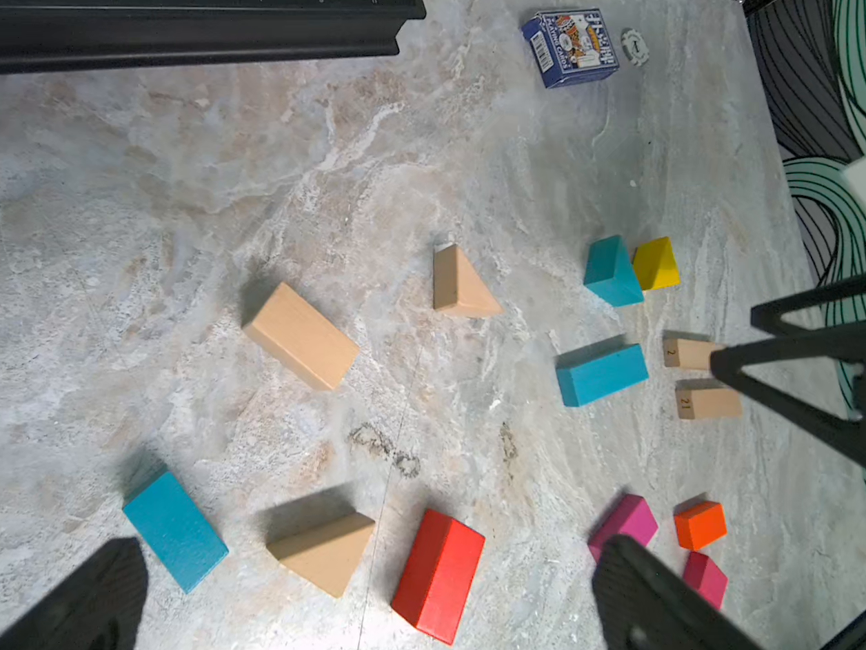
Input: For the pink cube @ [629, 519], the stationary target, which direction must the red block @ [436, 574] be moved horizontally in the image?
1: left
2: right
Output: 2
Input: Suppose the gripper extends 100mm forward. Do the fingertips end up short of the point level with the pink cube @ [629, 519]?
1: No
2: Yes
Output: 2
